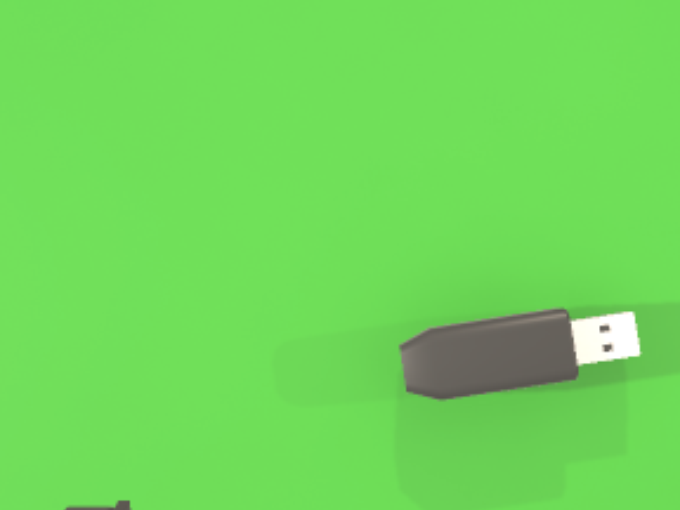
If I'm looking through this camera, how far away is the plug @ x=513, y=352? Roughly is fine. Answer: From the look of it, the plug @ x=513, y=352 is 18 centimetres from the camera.
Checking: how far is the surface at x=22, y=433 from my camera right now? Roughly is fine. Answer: The surface at x=22, y=433 lies at roughly 19 centimetres from the camera.
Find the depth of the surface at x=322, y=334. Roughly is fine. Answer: The surface at x=322, y=334 has a depth from the camera of 19 centimetres.
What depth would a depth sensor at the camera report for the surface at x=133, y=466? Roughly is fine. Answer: The depth of the surface at x=133, y=466 is 19 centimetres.
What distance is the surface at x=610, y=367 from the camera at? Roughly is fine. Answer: Measured from the camera, the surface at x=610, y=367 is 19 centimetres away.
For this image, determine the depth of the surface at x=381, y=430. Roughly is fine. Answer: The depth of the surface at x=381, y=430 is 19 centimetres.
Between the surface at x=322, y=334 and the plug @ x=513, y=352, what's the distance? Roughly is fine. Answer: The distance from the surface at x=322, y=334 to the plug @ x=513, y=352 is 4 centimetres.
